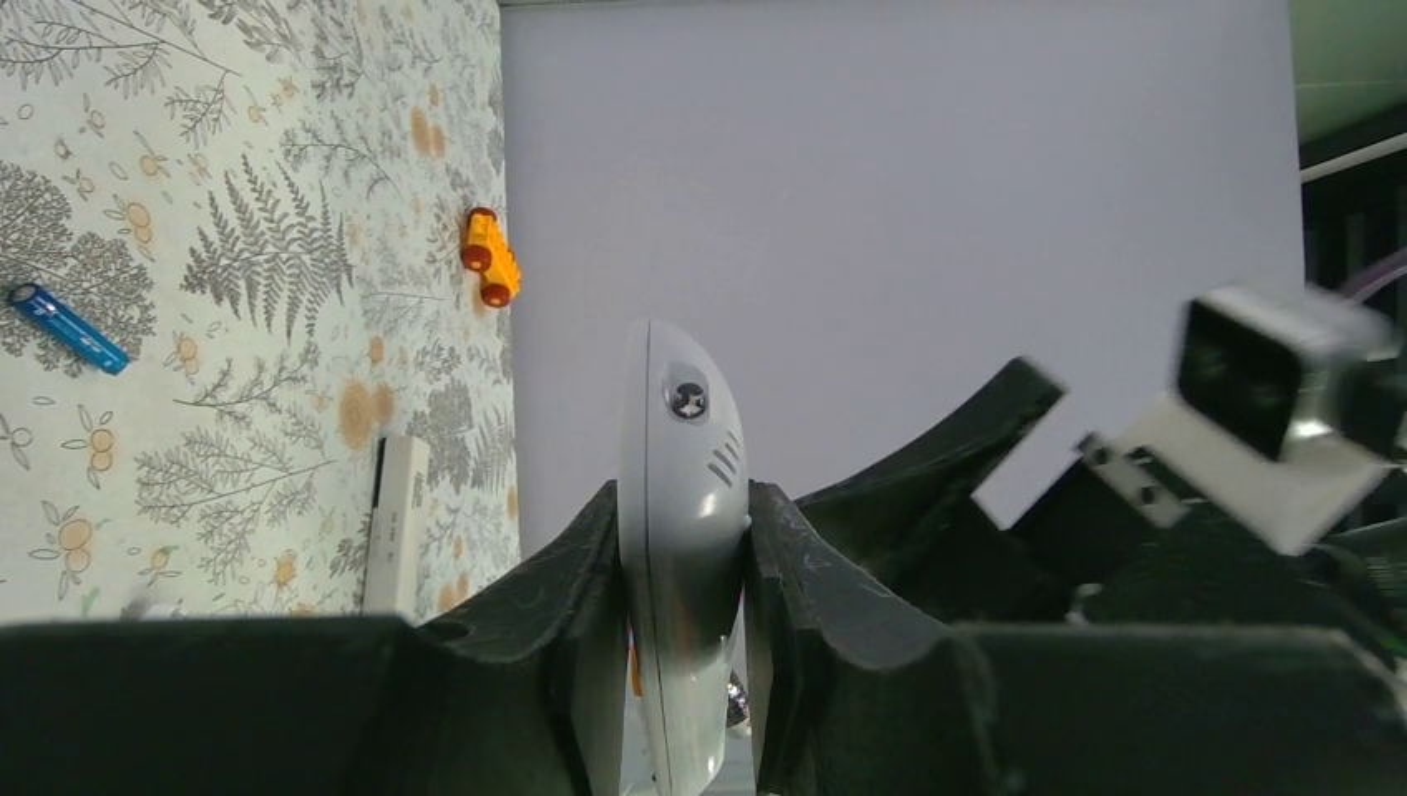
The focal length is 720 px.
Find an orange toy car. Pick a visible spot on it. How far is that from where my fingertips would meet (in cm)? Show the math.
Where the fingertips would meet: at (696, 495), depth ≈ 14.9 cm
Orange toy car: at (485, 252), depth ≈ 68.9 cm
Ahead = object depth − fingertip depth = 68.9 − 14.9 = 54.0 cm
Right of the fingertips ≈ -21.2 cm
Down from the fingertips ≈ -16.6 cm
Distance = √(ahead² + right² + down²) = √(54.0² + (-21.2)² + (-16.6)²) = 60.3 cm
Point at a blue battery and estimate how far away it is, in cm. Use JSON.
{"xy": [45, 310], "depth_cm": 24.5}
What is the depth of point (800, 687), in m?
0.069
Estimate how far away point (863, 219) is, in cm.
85.7
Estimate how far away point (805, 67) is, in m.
0.855
